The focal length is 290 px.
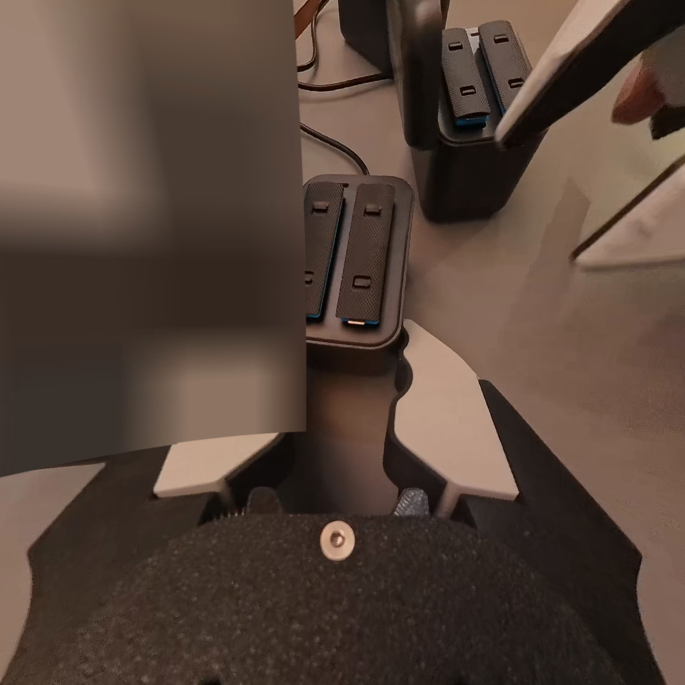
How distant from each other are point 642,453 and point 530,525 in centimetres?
11.2

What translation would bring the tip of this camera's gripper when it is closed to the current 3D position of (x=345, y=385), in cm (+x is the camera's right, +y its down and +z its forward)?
(0.3, 3.1, 0.0)

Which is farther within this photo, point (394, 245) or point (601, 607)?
point (394, 245)

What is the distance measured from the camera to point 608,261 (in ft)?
0.211

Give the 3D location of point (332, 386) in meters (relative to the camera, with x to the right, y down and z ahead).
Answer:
(-0.005, 0.022, 0.144)

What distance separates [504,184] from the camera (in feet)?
0.467

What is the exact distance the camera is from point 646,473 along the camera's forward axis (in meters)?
0.119

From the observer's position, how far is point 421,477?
0.219 feet

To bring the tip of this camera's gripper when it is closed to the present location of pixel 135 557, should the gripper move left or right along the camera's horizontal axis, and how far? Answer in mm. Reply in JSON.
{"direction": "left", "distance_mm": 35}

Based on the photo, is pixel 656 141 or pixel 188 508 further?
pixel 656 141

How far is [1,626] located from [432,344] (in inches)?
8.64

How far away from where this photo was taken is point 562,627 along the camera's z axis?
4.1cm

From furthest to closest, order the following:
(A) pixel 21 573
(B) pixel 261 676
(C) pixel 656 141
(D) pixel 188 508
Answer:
1. (C) pixel 656 141
2. (A) pixel 21 573
3. (D) pixel 188 508
4. (B) pixel 261 676

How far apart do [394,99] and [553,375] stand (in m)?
0.208

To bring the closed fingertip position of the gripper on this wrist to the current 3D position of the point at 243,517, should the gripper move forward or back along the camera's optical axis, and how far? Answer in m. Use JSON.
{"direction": "back", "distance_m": 0.092}

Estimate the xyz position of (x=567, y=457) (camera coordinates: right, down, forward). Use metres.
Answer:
(0.097, 0.049, 0.124)

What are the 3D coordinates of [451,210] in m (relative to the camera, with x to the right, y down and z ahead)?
(0.059, -0.072, 0.157)

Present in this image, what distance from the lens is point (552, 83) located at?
72 mm

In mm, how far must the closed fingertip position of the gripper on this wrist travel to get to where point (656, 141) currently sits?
217

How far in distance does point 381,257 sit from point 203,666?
10.1cm

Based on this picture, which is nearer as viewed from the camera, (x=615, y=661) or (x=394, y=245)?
(x=615, y=661)

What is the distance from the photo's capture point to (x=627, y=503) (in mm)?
116

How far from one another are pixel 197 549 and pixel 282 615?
1.7 centimetres

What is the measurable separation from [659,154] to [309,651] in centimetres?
27.2

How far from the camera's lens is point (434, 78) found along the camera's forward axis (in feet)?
0.320

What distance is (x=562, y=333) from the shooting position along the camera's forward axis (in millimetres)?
140

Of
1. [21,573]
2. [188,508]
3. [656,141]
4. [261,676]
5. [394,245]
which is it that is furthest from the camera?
[656,141]
